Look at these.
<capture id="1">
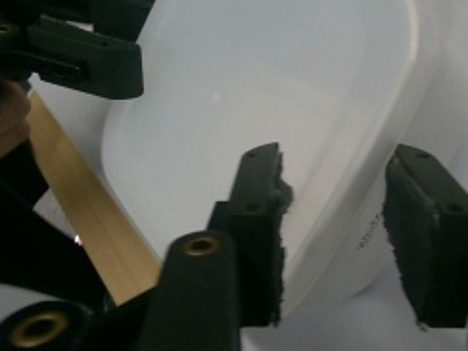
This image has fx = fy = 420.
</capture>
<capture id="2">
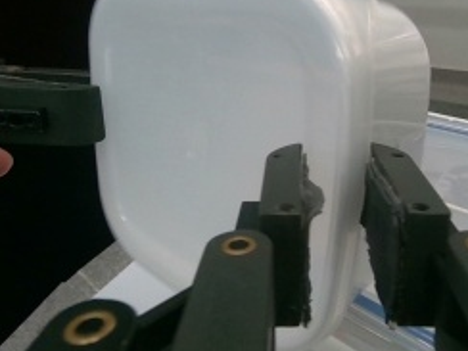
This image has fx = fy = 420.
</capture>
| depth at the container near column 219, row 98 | 14.0 centimetres. |
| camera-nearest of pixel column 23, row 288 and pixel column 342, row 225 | Pixel column 342, row 225. |
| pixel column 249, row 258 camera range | 6.6 centimetres. |
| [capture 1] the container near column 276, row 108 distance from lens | 12.3 centimetres. |
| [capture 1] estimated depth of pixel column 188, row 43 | 17.2 centimetres. |
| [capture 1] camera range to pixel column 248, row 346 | 18.4 centimetres. |
